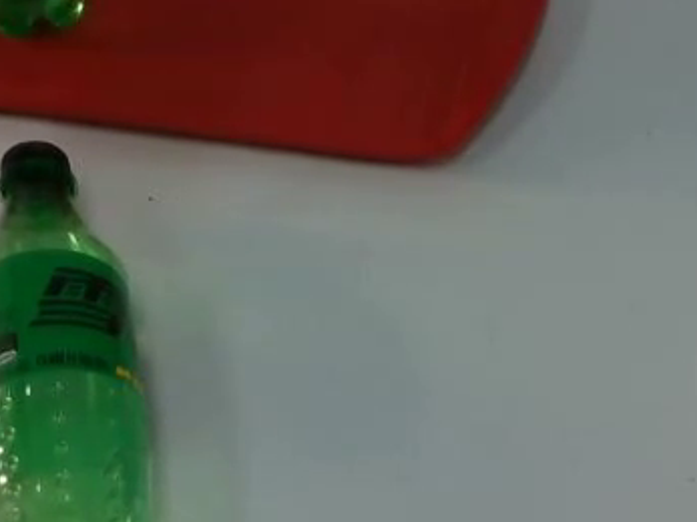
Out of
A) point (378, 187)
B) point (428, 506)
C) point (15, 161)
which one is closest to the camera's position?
point (428, 506)

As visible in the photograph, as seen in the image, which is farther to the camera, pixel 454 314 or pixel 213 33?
pixel 213 33

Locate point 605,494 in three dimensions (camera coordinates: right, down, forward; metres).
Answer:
(0.096, 0.088, 0.449)

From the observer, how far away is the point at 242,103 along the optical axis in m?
0.610

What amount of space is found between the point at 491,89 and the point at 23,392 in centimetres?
27.0

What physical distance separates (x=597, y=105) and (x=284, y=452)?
0.812 ft

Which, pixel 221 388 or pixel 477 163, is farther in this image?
pixel 477 163

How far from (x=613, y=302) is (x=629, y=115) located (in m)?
0.123

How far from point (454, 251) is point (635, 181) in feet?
0.313

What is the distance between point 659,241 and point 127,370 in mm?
239

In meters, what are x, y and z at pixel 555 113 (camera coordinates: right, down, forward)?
(0.101, -0.072, 0.599)

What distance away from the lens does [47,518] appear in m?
0.401

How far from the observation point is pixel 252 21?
65.5 centimetres

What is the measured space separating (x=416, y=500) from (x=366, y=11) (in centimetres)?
30.1

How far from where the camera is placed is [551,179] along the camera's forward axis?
568 millimetres

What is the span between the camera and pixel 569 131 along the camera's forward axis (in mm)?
589

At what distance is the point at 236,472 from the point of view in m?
0.467

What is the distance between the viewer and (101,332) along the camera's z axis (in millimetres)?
453

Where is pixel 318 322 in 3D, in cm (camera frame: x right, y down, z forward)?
(-1.3, 2.6, 51.6)

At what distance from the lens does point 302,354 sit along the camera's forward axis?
50.5 cm

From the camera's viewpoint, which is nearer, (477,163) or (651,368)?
(651,368)

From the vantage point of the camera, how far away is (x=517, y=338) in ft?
1.652

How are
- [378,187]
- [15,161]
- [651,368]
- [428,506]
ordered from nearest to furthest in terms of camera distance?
[428,506], [651,368], [15,161], [378,187]
